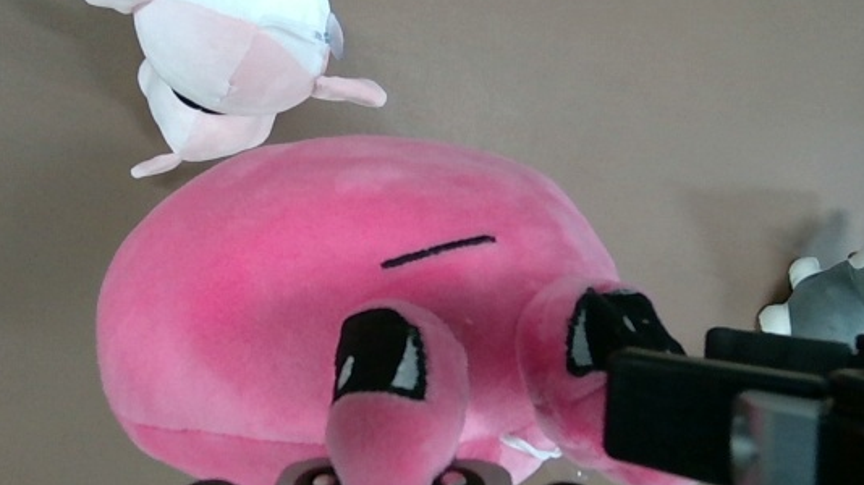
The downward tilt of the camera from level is 64°.
